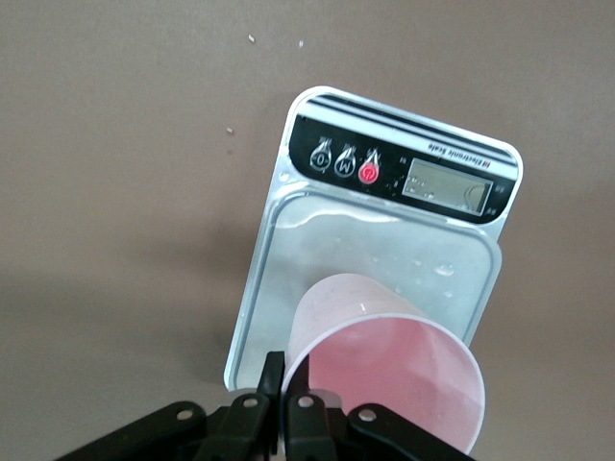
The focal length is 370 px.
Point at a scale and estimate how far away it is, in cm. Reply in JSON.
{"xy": [387, 194], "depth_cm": 21.6}
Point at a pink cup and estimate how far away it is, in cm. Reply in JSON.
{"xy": [377, 351], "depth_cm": 20.9}
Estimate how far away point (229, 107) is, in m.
0.218
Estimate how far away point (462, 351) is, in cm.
14.6
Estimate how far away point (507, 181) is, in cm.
22.3
